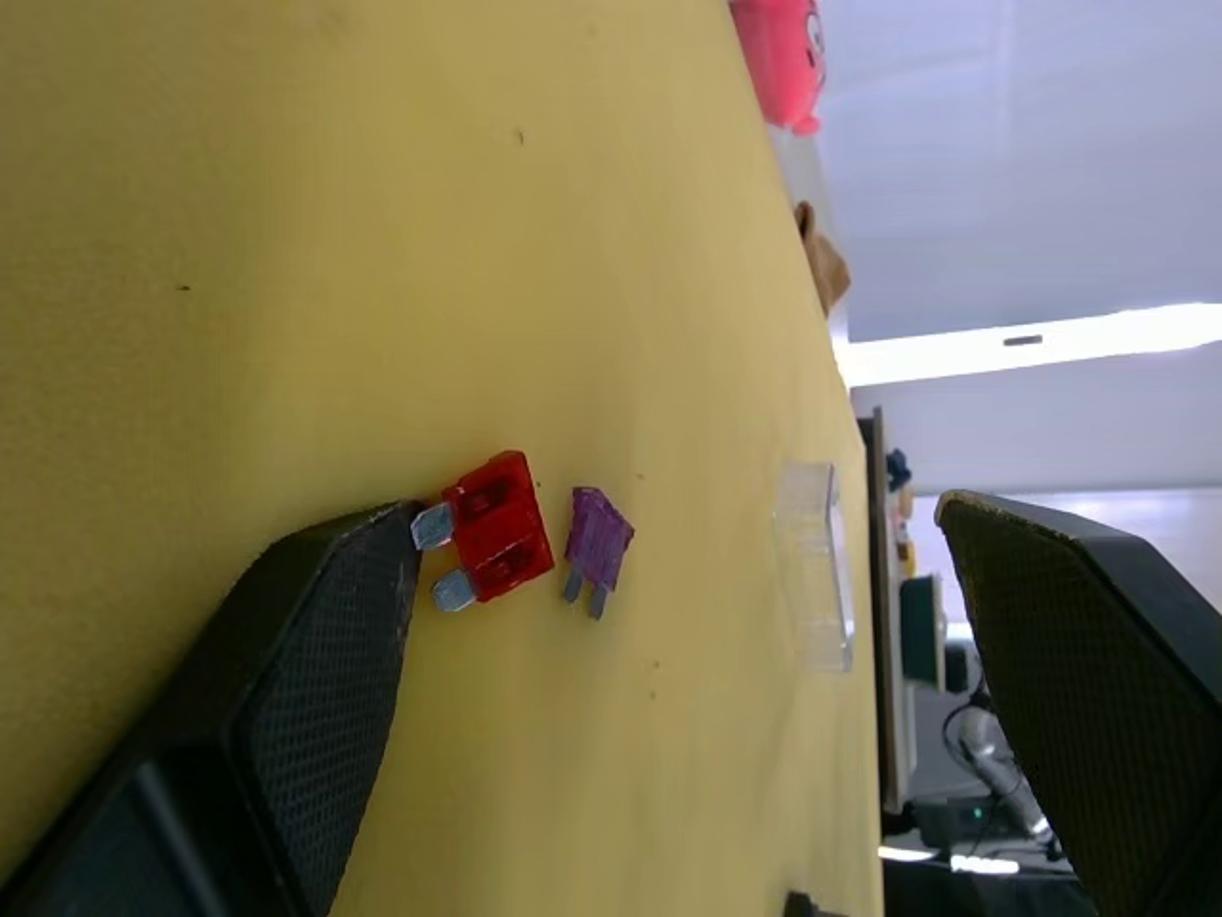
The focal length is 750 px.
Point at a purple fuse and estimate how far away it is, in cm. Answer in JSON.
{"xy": [596, 541], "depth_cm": 15.1}
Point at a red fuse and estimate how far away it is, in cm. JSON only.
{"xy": [491, 530], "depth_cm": 10.8}
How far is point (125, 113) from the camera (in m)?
0.074
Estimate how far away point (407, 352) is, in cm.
10.9
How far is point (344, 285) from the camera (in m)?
0.099
